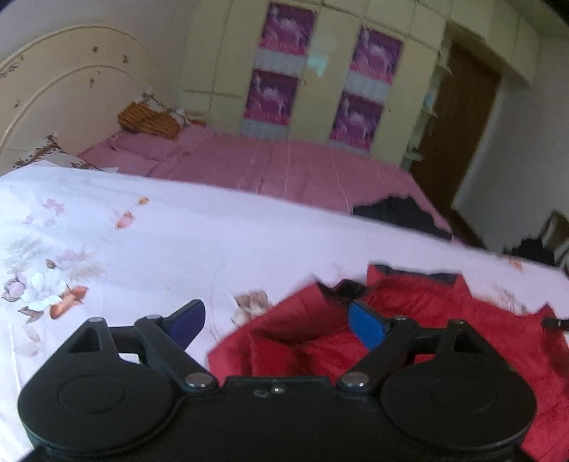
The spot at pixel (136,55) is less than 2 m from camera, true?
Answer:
Yes
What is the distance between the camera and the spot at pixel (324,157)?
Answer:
Roughly 1.53 m
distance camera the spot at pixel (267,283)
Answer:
Roughly 0.28 m
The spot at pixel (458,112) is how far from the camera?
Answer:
Roughly 2.20 m
